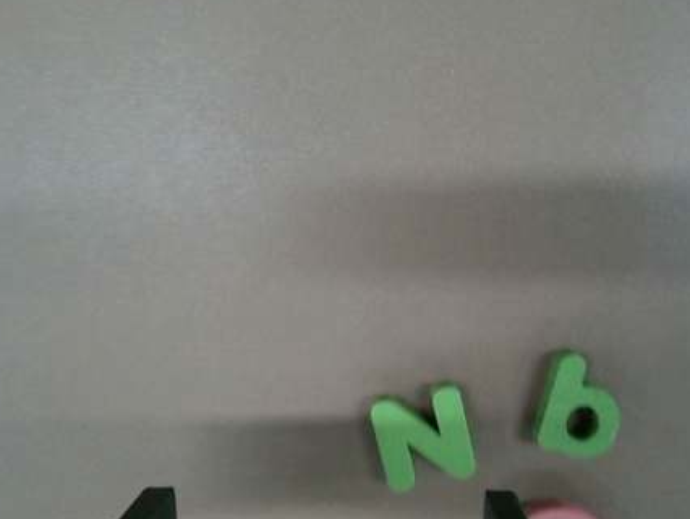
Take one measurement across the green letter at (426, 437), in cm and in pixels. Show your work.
Real size ~ 2.9 cm
Edge pixels: (379, 448), (466, 428)
Size in the image = sqrt((466 - 379)**2 + (448 - 428)**2) = 89 px
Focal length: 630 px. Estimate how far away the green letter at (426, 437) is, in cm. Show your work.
Distance from the camera = focal length * real size / size in the image = 630 * 2.9 / 89 = 20.5 cm
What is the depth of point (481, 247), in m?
0.200
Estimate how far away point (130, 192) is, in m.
0.200
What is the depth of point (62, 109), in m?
0.196
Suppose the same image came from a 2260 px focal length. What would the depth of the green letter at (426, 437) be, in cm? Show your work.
Distance from the camera = focal length * real size / size in the image = 2260 * 2.9 / 89 = 73.6 cm
